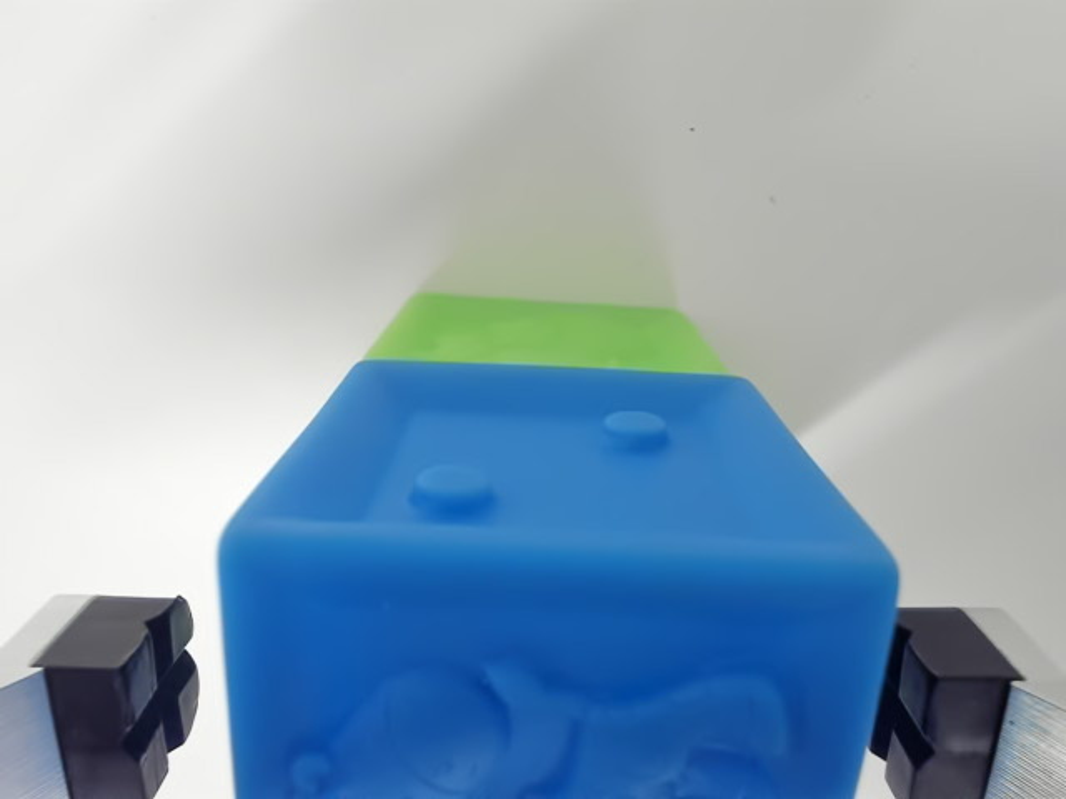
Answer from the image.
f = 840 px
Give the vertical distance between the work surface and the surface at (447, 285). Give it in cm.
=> approx. 0.0 centimeters
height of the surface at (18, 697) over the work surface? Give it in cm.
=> approx. 9.3 centimeters
